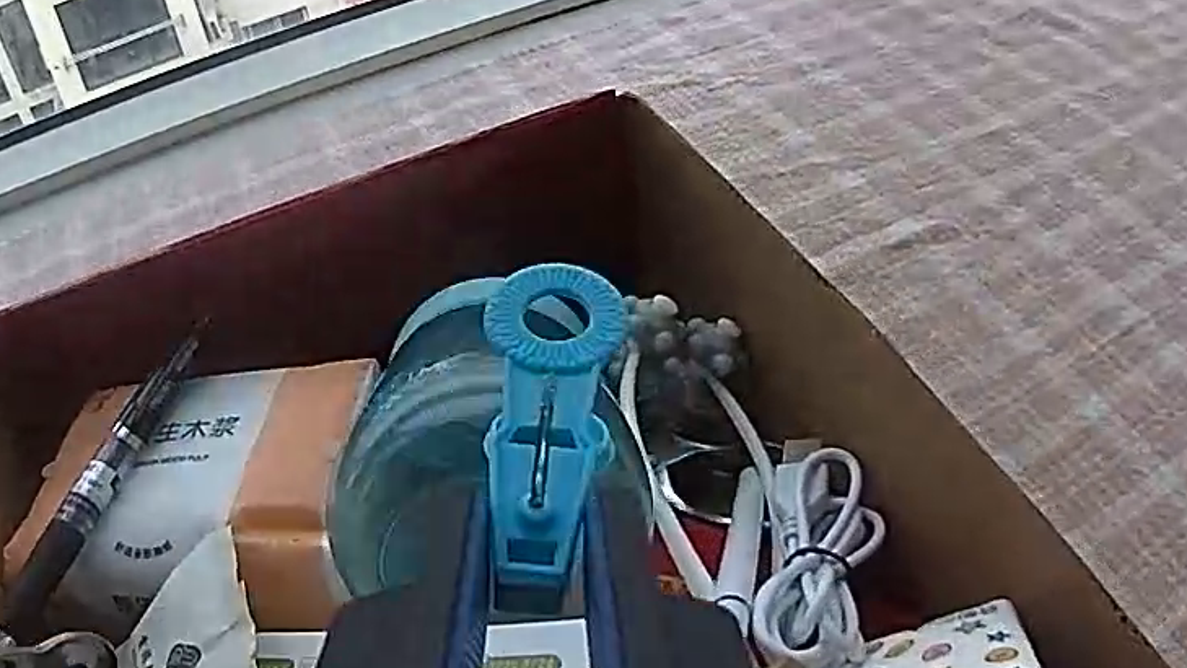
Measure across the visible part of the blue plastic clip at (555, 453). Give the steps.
Physical size ≈ 4.4 cm
Edges: (555, 264), (555, 613)
Size in pixels = 613 - 264 = 349 px
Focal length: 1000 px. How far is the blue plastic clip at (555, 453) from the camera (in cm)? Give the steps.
Distance from the camera = focal length · physical size / size in pixels = 1000 · 4.4 / 349 = 12.6 cm
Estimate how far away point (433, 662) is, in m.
0.086
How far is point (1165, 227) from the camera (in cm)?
38.4
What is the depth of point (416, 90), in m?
0.550
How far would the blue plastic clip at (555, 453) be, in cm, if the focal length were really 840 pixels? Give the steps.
Distance from the camera = focal length · physical size / size in pixels = 840 · 4.4 / 349 = 10.6 cm
